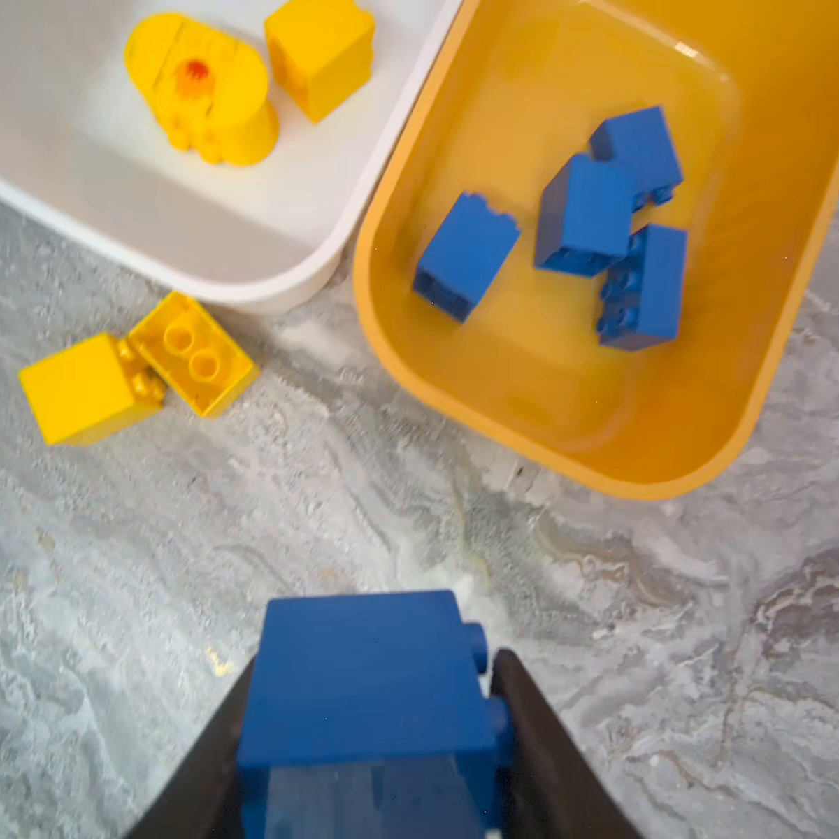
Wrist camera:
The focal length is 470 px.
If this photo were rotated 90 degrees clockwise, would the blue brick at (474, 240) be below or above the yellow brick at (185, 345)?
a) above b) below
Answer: b
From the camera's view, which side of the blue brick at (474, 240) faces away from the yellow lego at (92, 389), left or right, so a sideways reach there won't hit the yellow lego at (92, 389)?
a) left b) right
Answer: b
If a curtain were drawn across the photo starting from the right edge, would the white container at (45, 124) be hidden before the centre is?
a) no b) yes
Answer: a
